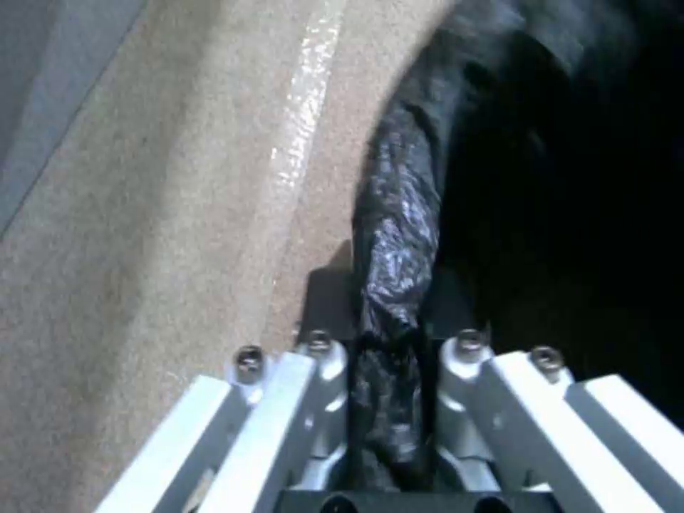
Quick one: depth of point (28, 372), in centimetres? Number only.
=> 31.9
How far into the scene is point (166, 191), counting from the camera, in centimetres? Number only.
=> 37.5
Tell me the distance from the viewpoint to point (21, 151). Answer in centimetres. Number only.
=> 33.7
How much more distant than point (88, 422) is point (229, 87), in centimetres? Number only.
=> 10.2
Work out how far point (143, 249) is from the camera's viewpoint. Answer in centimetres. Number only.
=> 35.7
